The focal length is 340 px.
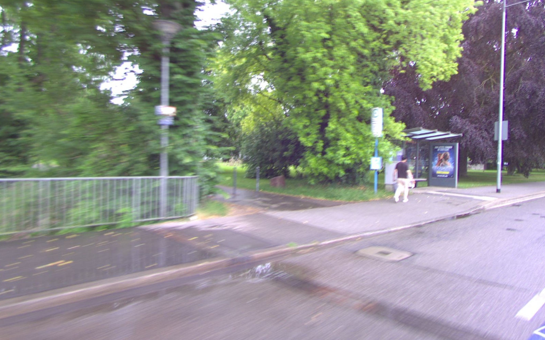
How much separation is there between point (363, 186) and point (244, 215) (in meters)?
7.97

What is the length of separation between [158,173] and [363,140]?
8381 millimetres

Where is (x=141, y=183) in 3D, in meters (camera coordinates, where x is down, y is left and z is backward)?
(0.31, 3.14, -8.15)

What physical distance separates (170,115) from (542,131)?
26.4 meters

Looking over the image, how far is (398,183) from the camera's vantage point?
1264 centimetres

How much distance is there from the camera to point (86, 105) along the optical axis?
8.63m

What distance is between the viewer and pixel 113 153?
8169mm

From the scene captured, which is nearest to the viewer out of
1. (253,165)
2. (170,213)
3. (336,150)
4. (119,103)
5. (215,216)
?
(170,213)

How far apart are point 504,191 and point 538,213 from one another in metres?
6.52

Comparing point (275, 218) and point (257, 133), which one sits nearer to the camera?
point (275, 218)

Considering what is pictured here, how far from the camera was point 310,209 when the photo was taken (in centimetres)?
1022

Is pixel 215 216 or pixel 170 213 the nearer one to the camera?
pixel 170 213

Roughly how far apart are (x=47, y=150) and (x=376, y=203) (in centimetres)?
1012

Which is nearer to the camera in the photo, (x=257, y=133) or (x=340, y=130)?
(x=340, y=130)

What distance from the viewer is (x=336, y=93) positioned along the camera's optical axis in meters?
12.4

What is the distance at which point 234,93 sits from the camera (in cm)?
1873

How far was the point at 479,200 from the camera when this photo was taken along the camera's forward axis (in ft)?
41.7

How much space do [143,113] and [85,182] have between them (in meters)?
2.08

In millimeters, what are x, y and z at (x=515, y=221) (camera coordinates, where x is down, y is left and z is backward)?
(1325, -6511, -9104)

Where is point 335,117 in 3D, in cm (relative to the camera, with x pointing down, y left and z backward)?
(-201, -249, -1343)

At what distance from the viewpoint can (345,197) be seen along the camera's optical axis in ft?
41.9

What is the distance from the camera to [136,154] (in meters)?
8.28

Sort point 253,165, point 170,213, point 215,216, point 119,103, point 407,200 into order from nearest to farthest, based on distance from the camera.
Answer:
point 170,213
point 215,216
point 119,103
point 407,200
point 253,165
